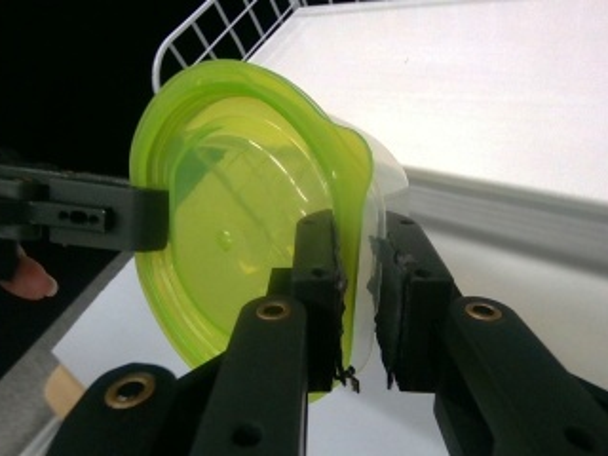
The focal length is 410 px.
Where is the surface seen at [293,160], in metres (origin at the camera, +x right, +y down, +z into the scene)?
(-0.003, -0.020, 0.124)

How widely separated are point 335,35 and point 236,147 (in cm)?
22.3

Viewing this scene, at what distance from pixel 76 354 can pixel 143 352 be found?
101mm

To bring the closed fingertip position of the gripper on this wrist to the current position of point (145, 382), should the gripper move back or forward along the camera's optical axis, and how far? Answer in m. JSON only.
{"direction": "back", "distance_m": 0.054}

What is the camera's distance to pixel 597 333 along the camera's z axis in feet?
0.943

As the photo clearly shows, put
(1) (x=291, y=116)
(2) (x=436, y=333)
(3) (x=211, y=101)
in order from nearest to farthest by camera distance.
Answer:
(2) (x=436, y=333) → (1) (x=291, y=116) → (3) (x=211, y=101)

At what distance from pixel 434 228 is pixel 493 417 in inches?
13.98

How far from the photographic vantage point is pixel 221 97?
13.4 cm

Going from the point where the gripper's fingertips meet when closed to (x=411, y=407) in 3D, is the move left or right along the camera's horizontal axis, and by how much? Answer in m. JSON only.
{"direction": "right", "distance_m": 0.072}

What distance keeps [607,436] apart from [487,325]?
23mm

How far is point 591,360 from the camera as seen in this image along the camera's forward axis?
28.0 cm

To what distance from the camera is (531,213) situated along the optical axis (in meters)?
0.361

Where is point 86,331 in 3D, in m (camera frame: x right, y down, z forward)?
(-0.266, 0.127, 0.508)

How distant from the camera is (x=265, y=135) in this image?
0.418 feet

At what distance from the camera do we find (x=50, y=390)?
0.508 m

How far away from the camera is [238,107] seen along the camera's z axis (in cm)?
13.3

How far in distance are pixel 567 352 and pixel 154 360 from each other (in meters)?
0.381

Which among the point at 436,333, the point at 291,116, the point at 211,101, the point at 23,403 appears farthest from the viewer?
the point at 23,403

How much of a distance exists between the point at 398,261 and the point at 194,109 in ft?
0.302

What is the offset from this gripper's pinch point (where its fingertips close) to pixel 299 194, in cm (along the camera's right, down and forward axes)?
(-1.3, -1.7, 1.4)

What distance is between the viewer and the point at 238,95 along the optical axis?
131 millimetres

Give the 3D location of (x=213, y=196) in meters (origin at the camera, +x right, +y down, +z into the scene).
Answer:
(-0.032, -0.011, 0.145)

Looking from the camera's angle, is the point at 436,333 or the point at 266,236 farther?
the point at 266,236

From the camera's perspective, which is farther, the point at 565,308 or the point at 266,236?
the point at 565,308

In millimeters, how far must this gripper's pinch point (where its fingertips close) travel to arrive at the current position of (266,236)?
36

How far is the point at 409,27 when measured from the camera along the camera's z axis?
0.281 metres
